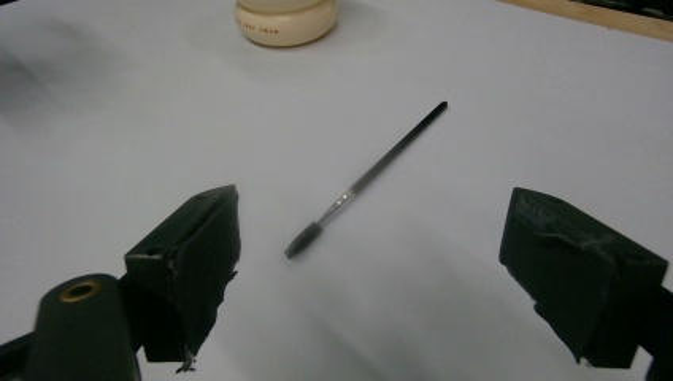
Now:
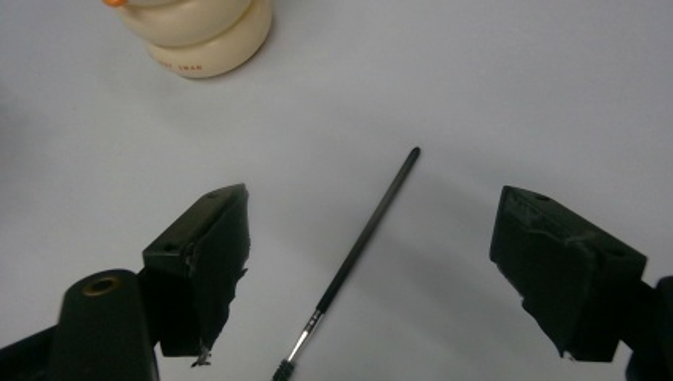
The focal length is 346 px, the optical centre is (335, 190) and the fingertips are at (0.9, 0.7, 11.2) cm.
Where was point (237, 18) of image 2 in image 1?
[315, 1]
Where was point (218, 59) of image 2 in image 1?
[290, 31]
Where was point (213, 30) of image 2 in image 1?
[292, 4]
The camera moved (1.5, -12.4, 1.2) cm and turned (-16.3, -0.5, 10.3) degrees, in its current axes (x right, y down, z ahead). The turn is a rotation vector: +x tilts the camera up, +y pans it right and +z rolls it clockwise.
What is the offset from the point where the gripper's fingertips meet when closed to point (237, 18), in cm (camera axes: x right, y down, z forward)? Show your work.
Match in image 1: (315, 1)
Lens distortion: small
With the camera's turn undone = (315, 1) rotated by (16.3, 0.5, -10.3) degrees = (262, -146)
Disparity in y = -146 - 18 = -164 px
Pixels from centre = -146 - 190 = -336 px
Depth = (focal length * move down - pixels from centre * move ahead) / disparity = (346 * (-12.4) - (-336) * 1.2) / (-164) = (-4290.4 - (-403.2)) / (-164) = -3887.2 / (-164) = 23.7 cm
Right of the camera = (x - centre x) * depth / focal length = (237 - 335) * 23.7 / 346 = -6.7 cm
Down from the camera = (y - centre y) * depth / focal length = (18 - 190) * 23.7 / 346 = -11.8 cm
From the fingertips = (right, down, depth) - fingertips = (-6.7, -11.8, 23.7) - (0.9, 0.7, 11.2) = (-7.6, -12.5, 12.5) cm
Is that point where the fingertips would close? no
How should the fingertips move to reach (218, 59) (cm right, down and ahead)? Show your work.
Match in image 1: (290, 31)
Lens distortion: small
With the camera's turn undone = (290, 31) rotated by (16.3, 0.5, -10.3) degrees = (241, -96)
Disparity in y = -96 - 59 = -155 px
Pixels from centre = -96 - 190 = -286 px
Depth = (focal length * move down - pixels from centre * move ahead) / disparity = (346 * (-12.4) - (-286) * 1.2) / (-155) = (-4290.4 - (-343.2)) / (-155) = -3947.2 / (-155) = 25.5 cm
Right of the camera = (x - centre x) * depth / focal length = (218 - 335) * 25.5 / 346 = -8.6 cm
Down from the camera = (y - centre y) * depth / focal length = (59 - 190) * 25.5 / 346 = -9.7 cm
From the fingertips = (right, down, depth) - fingertips = (-8.6, -9.7, 25.5) - (0.9, 0.7, 11.2) = (-9.5, -10.4, 14.3) cm
Is that point where the fingertips would close? no
